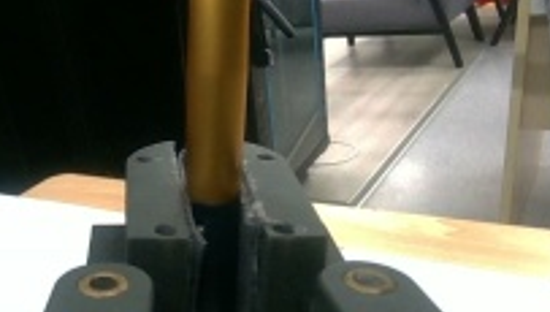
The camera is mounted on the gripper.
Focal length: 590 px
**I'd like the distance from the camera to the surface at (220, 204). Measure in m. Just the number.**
0.10

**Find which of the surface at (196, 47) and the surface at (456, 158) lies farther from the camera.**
surface at (456, 158)

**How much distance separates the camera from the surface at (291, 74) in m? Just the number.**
1.92

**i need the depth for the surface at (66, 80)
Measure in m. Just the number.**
1.44

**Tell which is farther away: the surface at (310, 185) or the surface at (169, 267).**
surface at (310, 185)

